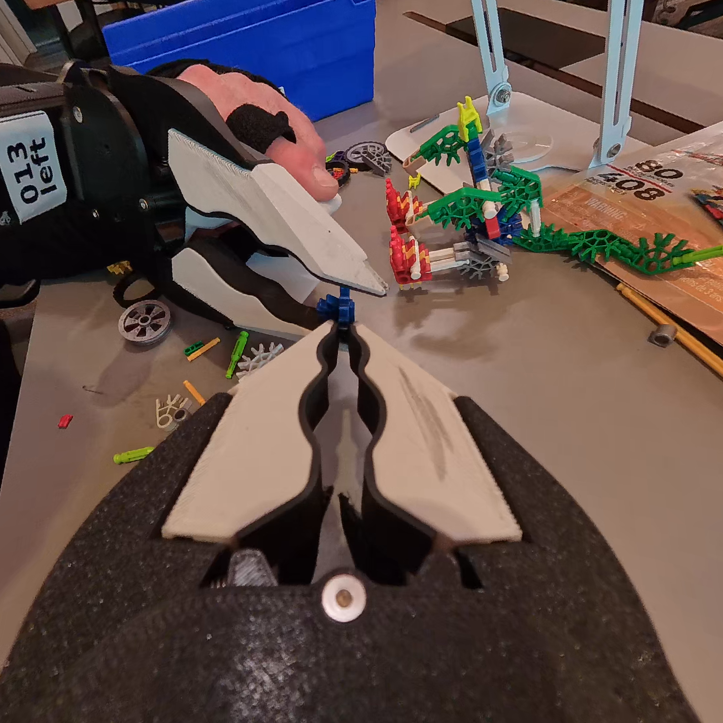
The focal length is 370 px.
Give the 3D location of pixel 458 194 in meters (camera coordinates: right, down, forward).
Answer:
(0.051, -0.089, 0.198)

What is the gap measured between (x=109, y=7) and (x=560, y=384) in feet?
8.935

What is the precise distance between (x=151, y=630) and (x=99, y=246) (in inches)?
13.78

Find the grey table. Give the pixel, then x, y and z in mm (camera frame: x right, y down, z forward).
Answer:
(572, 447), at (107, 44, 191)

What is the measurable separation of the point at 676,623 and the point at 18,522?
324mm

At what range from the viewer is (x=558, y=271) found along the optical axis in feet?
0.857

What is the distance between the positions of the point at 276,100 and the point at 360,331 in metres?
0.142

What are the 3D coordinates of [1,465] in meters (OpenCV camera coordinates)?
(-0.274, 0.079, 0.267)

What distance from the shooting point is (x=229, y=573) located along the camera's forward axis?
58 mm

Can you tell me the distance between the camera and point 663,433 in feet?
0.624

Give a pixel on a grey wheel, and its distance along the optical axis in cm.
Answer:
[144,320], 27.7 cm

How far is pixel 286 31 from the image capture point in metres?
0.366

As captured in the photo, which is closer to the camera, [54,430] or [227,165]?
[227,165]

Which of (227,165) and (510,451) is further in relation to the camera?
(227,165)

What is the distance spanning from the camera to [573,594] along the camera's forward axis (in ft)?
0.187

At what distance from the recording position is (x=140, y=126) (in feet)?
0.475

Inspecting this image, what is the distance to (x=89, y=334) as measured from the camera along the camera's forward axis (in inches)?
11.18

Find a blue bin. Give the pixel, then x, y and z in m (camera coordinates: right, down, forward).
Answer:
[250, 39], at (-0.110, -0.316, 0.358)

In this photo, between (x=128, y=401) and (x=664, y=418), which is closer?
(x=664, y=418)

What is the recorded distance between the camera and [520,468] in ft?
0.254
